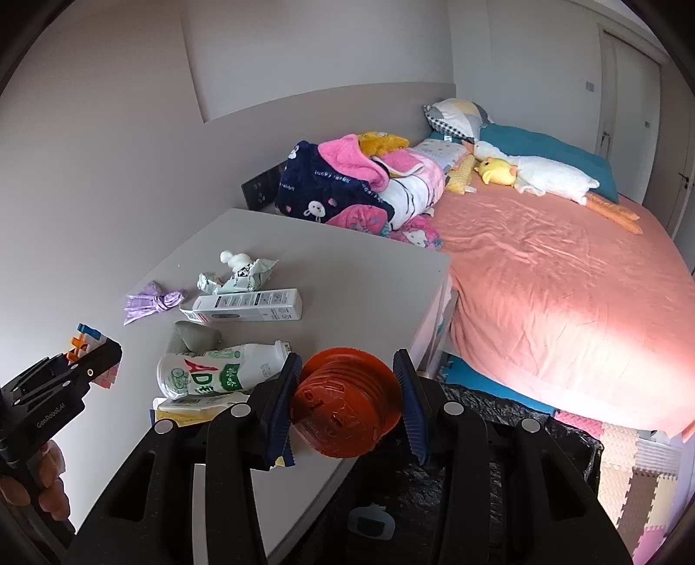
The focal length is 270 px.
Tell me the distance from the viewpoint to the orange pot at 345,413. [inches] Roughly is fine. 3 inches
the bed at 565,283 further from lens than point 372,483 yes
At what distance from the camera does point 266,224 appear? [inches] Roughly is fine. 19 inches
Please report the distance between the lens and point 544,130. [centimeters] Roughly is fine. 170 centimeters
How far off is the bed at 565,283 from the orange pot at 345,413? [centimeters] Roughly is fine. 88 centimeters
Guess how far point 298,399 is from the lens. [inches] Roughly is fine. 3 inches
